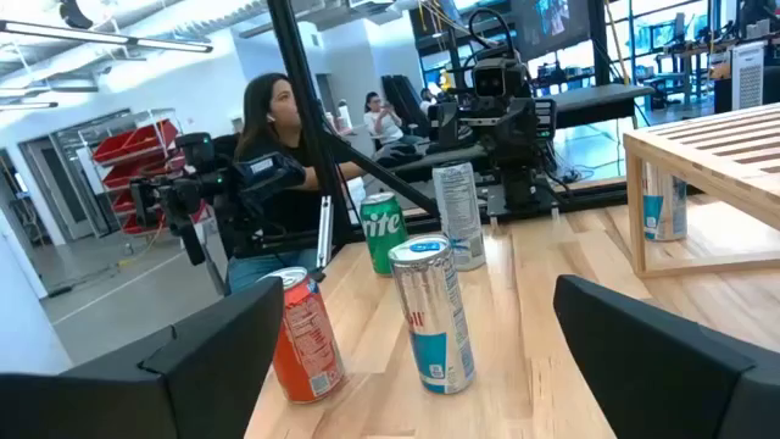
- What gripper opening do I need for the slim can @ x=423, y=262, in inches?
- 1.9 in
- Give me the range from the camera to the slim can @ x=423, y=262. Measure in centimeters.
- 31.5 cm
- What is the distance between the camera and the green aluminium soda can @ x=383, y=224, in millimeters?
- 595 mm
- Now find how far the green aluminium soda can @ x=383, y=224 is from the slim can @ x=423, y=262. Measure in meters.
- 0.283 m
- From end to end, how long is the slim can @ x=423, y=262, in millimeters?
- 140 mm
